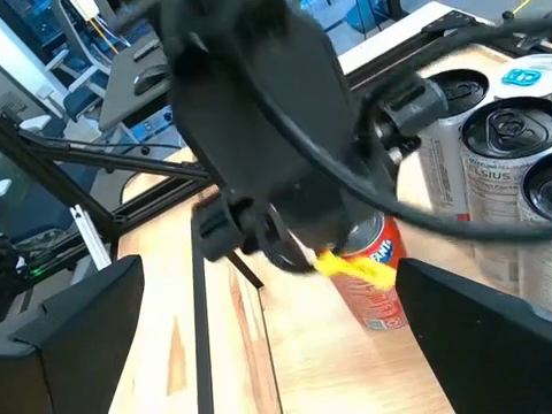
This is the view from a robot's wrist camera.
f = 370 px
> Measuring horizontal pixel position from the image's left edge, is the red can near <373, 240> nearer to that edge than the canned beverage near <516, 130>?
yes
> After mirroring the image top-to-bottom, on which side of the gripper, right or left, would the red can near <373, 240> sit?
right
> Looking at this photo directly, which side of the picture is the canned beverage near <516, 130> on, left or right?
right
